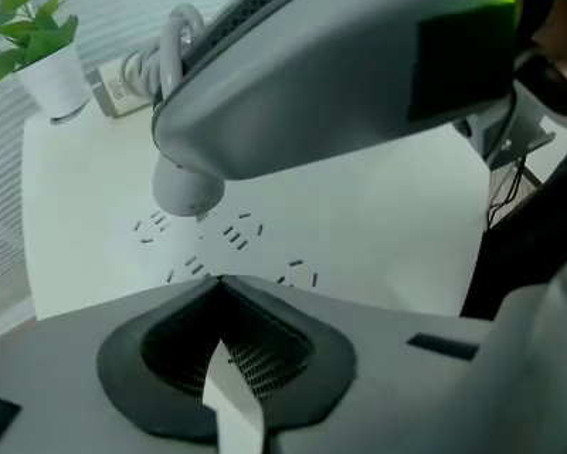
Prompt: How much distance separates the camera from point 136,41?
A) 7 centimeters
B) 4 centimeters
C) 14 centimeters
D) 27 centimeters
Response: D)

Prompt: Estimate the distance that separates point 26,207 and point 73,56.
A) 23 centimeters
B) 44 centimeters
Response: A)

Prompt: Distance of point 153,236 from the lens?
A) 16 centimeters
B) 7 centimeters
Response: A)

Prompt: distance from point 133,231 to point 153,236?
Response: 2 centimeters

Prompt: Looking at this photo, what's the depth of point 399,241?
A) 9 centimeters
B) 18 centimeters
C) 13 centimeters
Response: B)

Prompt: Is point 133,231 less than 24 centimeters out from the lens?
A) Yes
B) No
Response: A)

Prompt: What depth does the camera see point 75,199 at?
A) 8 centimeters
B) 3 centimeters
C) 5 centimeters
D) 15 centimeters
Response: D)

